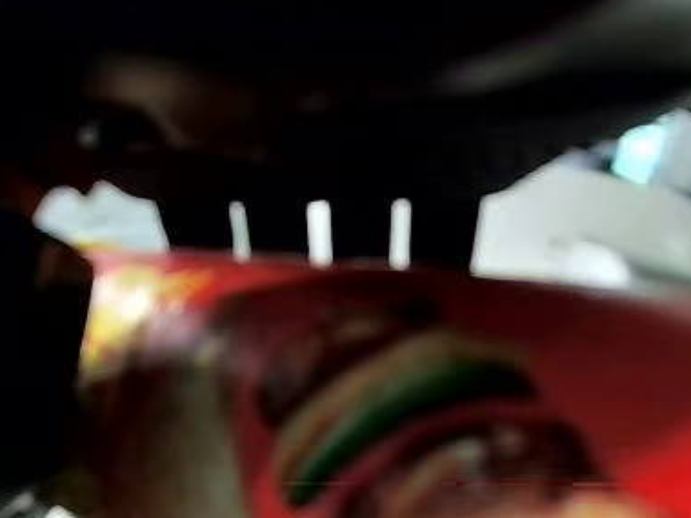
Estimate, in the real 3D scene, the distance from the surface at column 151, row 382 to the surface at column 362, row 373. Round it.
0.03 m

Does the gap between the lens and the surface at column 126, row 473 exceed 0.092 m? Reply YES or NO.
NO

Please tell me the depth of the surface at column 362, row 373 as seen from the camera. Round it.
0.05 m

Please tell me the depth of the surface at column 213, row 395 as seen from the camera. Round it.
0.06 m

